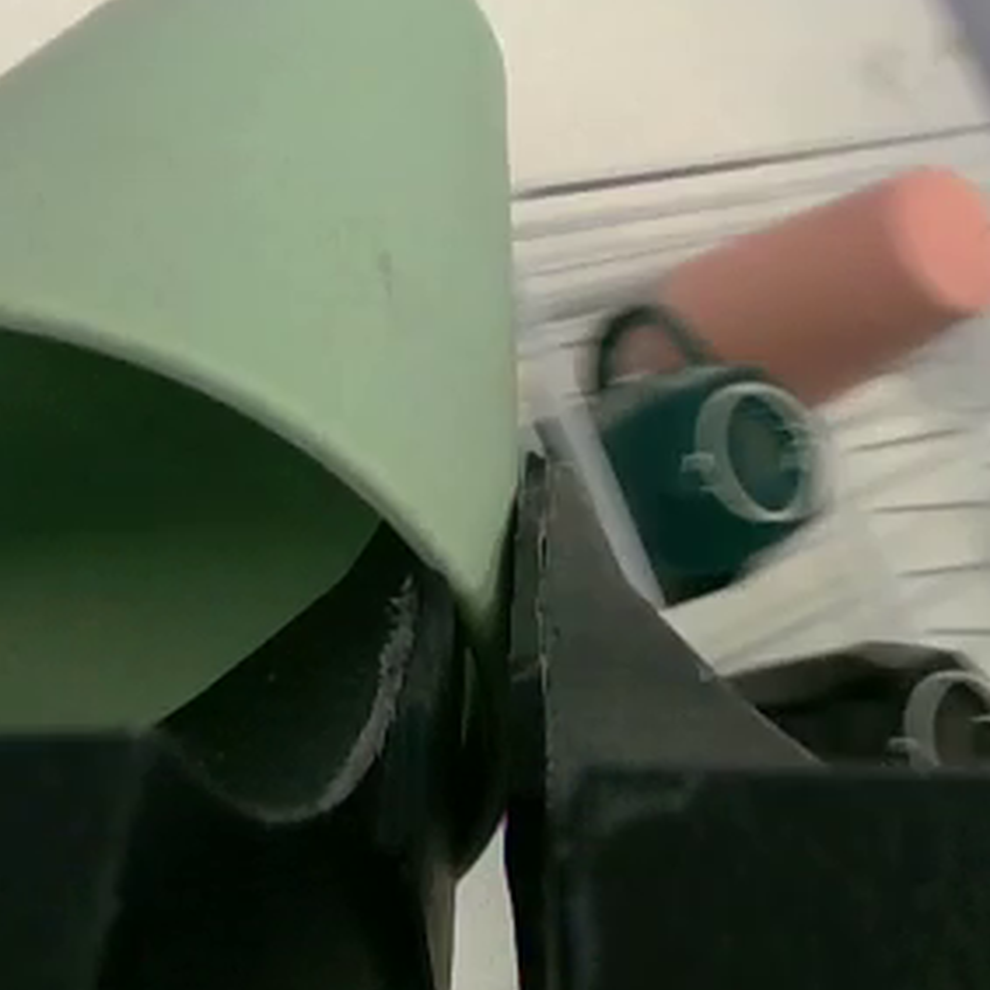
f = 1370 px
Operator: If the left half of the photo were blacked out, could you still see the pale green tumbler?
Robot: no
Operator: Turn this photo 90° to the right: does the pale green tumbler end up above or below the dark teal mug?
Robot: above
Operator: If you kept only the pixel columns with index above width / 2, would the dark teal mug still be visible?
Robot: yes
